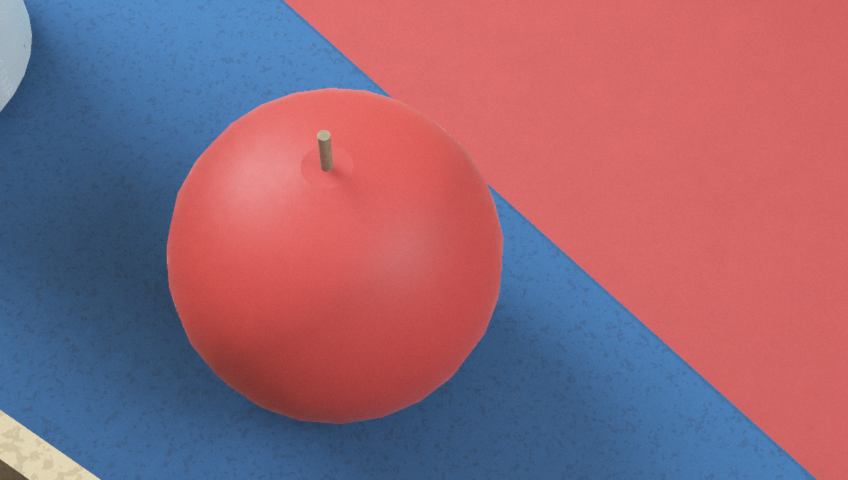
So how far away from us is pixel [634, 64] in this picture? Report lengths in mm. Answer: Roughly 1495 mm.
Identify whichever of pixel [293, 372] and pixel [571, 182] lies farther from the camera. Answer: Pixel [571, 182], I'd say.
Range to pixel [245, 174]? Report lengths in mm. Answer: Around 261 mm.
